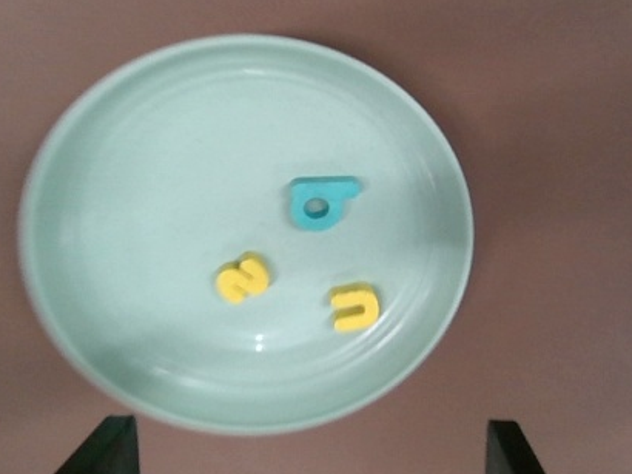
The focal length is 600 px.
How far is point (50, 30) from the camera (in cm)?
24.2
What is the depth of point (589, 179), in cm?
30.0
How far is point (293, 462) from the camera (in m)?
0.352
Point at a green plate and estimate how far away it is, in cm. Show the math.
Position in the image: (91, 167)
Edges: (19, 235), (472, 235)
Span in pixels = 472 - 19 = 453 px
Real span ≈ 19.7 cm
Depth = focal length × real span / span in pixels = 600 × 19.7 / 453 = 26.1 cm
